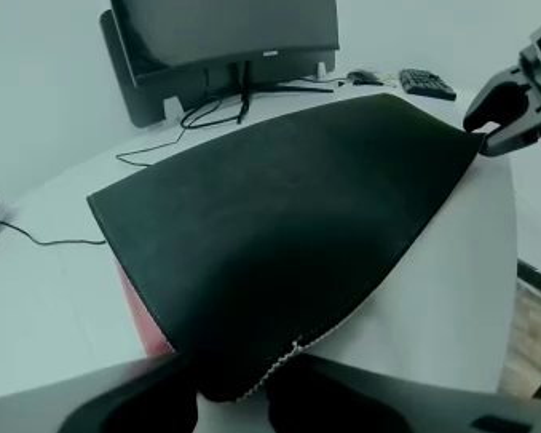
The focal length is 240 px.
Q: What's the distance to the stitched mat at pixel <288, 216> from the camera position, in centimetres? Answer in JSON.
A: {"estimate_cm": 14.6}
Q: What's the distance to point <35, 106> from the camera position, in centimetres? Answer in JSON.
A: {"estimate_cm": 29.4}
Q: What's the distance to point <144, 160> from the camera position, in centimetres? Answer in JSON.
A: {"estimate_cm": 34.3}
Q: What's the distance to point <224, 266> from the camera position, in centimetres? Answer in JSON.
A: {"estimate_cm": 12.3}
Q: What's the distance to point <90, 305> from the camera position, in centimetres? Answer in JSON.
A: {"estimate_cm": 13.8}
